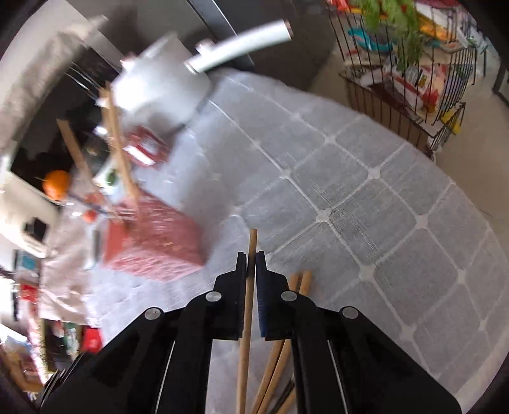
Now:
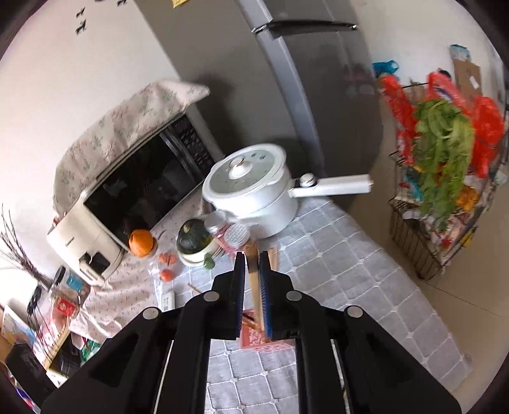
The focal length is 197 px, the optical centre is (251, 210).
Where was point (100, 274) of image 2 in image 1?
[41, 241]
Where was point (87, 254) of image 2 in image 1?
[26, 224]
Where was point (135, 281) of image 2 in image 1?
[78, 238]
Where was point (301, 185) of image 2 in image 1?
[200, 53]
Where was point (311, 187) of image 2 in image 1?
[214, 51]
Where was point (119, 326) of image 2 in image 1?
[79, 296]
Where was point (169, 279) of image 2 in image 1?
[94, 219]
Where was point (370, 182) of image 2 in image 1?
[287, 25]
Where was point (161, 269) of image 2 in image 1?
[83, 210]
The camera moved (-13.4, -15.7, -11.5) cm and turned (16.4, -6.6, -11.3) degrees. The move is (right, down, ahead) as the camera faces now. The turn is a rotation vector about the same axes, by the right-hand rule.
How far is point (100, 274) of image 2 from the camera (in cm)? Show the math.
In image 1: (41, 241)
Lens distortion: too large to triangulate
Depth ~ 52.4 cm
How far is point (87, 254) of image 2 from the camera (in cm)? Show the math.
In image 1: (26, 224)
Lens distortion: too large to triangulate
Depth ~ 50.4 cm
